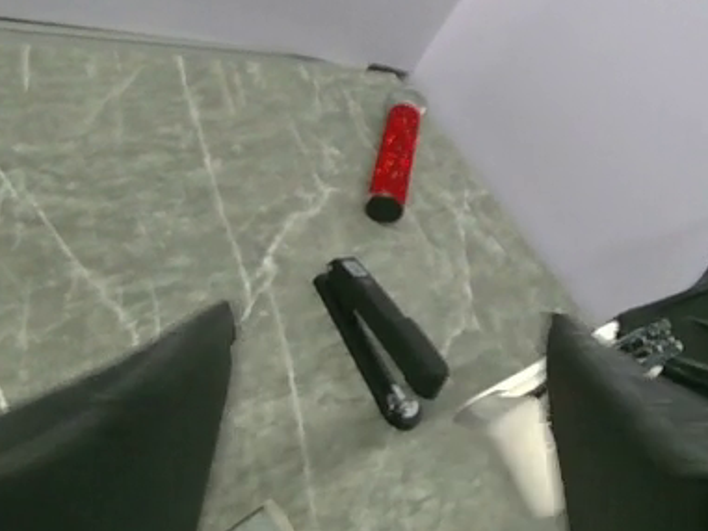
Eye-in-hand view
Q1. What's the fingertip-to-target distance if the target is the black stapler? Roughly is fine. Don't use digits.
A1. Four hundred forty-three millimetres

